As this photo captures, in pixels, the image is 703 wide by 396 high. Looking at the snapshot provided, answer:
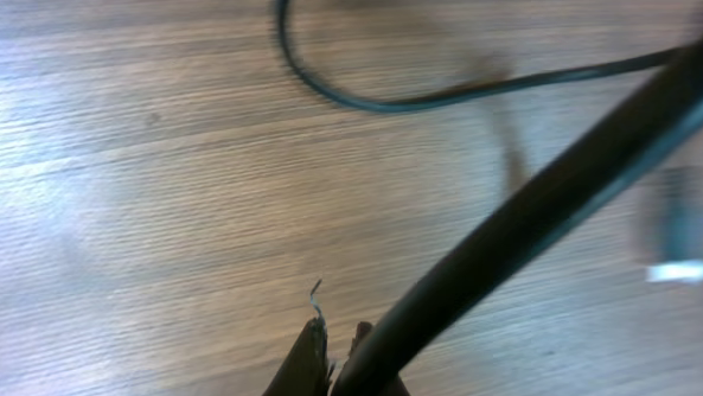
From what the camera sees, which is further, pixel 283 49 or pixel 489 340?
pixel 489 340

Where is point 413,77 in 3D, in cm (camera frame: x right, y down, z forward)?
(2.8, -5.5, 17.7)

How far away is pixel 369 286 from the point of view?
7.54 inches

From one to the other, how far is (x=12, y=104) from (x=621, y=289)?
322mm

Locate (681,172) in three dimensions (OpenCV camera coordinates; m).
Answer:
(0.196, -0.015, 0.232)

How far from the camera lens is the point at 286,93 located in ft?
0.54

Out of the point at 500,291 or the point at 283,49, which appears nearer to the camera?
the point at 283,49

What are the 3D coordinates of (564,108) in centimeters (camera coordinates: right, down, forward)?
(11.1, -4.6, 20.2)

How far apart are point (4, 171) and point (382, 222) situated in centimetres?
15.5

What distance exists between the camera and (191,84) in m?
0.15

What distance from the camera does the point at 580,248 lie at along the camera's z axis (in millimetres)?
222

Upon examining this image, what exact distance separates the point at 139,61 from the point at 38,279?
0.10m

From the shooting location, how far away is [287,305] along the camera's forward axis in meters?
0.18

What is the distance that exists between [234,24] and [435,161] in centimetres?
10.8

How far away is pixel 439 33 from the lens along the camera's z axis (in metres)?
0.18

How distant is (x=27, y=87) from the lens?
0.455 ft

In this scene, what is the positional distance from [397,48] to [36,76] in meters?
0.14

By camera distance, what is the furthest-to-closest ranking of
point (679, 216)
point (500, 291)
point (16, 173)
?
point (679, 216) → point (500, 291) → point (16, 173)

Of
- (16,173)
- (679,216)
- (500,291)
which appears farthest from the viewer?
(679,216)

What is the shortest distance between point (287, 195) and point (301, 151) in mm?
21

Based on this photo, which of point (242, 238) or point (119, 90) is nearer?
point (119, 90)

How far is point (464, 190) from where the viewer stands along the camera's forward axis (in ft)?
0.64

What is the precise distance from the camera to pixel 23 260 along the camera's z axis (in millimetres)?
149
